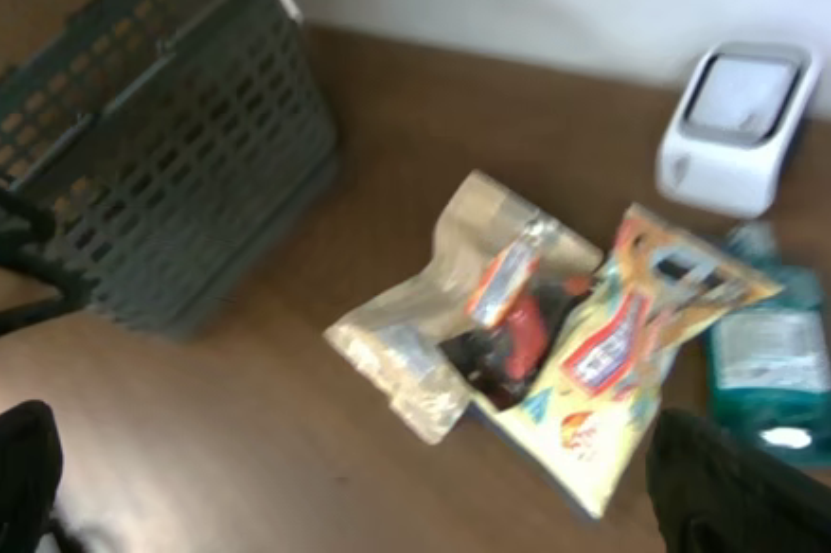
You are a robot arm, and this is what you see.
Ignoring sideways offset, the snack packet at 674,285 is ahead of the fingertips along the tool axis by 0.30 m.
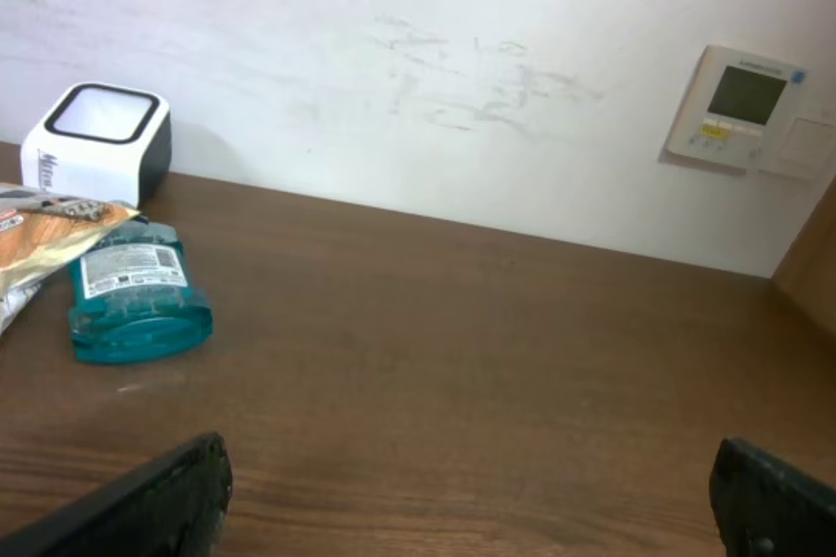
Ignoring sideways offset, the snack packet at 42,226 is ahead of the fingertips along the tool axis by 0.23 m.
